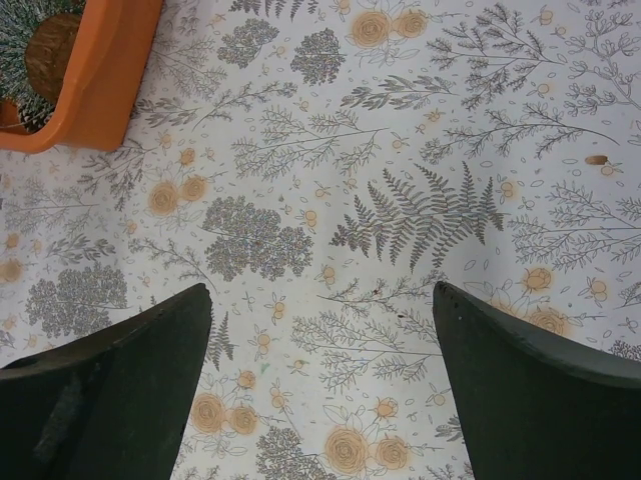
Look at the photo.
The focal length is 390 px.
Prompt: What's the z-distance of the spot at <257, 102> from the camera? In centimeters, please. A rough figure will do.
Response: About 42 cm from the camera.

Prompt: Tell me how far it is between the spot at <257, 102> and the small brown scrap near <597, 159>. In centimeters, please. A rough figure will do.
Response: roughly 33 cm

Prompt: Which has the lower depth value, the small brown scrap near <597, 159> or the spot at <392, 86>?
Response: Going with the small brown scrap near <597, 159>.

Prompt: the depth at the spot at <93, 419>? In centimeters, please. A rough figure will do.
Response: Roughly 7 cm.

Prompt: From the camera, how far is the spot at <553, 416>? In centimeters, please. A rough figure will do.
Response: Somewhere near 7 cm.

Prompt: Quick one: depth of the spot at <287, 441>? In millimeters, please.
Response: Around 373 mm.

